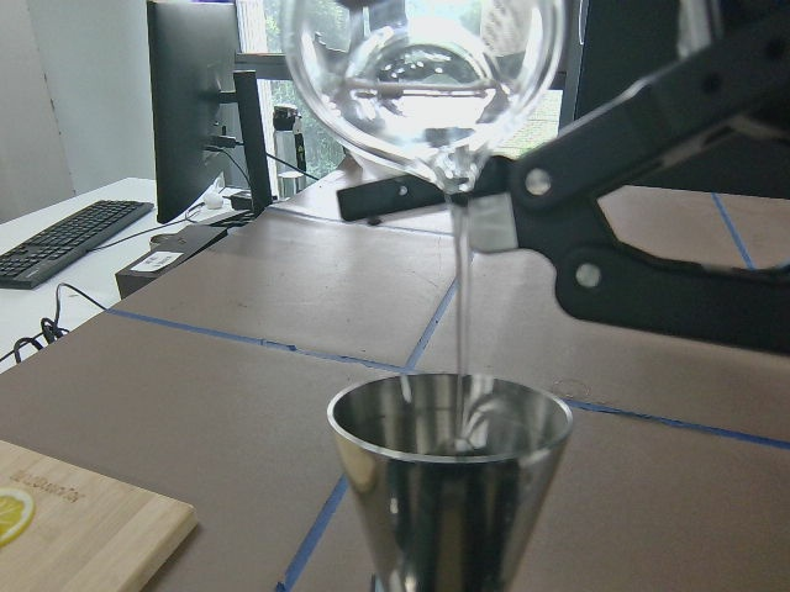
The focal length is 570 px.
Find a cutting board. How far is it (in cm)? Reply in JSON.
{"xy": [100, 533], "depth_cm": 39.8}
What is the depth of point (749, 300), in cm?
13.3
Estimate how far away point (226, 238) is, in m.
0.938
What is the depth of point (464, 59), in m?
0.158
